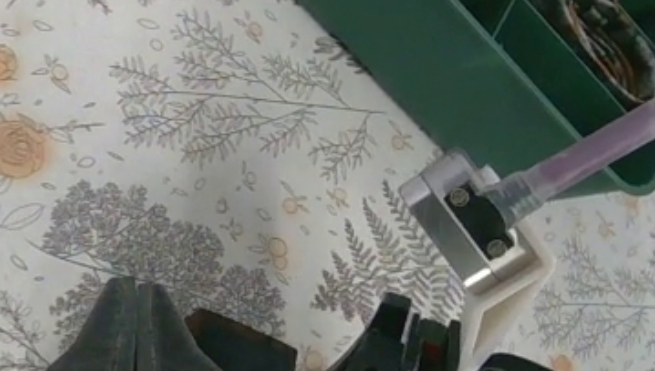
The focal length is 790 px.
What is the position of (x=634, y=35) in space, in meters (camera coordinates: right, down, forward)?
(0.172, -0.086, 0.503)

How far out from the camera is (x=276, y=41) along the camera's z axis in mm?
431

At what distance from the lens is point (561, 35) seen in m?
0.468

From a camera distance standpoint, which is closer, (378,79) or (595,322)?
(378,79)

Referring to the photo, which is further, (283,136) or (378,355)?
(283,136)

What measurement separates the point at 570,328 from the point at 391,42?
21.9 cm

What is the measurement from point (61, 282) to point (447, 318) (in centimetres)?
22.8

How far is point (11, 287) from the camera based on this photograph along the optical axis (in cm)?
31.4

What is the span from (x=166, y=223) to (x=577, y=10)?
0.900ft

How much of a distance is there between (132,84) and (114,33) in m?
0.027

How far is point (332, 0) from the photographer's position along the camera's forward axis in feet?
1.409

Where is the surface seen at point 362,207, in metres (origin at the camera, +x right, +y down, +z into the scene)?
(0.016, 0.012, 0.443)

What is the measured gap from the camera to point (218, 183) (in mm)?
389

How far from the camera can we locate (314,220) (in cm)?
42.1

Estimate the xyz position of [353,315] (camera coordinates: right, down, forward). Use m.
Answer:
(0.011, 0.068, 0.423)

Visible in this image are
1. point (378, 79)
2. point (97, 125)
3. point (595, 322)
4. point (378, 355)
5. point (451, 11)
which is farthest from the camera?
point (595, 322)

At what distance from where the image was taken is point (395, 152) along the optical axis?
46.8 cm

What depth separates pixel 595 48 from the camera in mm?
477

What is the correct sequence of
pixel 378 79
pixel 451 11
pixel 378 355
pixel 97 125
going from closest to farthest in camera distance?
pixel 378 355 < pixel 97 125 < pixel 451 11 < pixel 378 79

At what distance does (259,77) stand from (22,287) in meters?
0.171

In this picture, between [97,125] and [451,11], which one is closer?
[97,125]

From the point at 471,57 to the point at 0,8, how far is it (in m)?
0.231

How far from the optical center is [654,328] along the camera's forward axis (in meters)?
0.576
